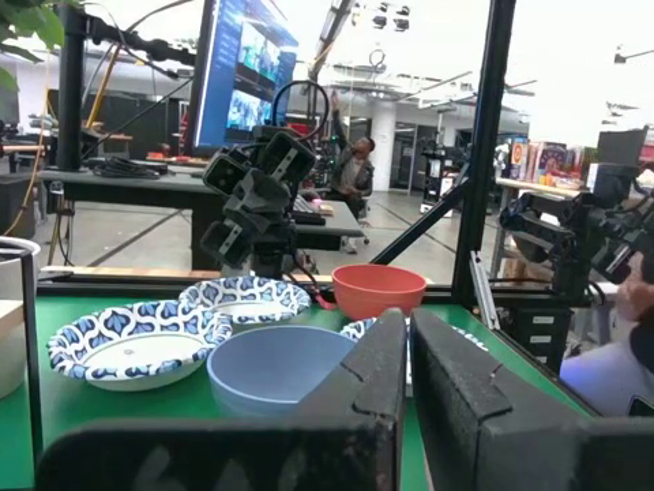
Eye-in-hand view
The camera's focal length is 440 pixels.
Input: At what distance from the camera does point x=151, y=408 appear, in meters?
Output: ~0.446 m
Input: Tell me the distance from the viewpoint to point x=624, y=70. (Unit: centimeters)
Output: ~408.8 cm
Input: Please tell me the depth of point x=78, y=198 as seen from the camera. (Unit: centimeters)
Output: ~117.2 cm
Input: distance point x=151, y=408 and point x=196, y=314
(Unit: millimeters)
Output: ~169 mm
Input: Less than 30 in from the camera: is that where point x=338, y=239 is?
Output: no
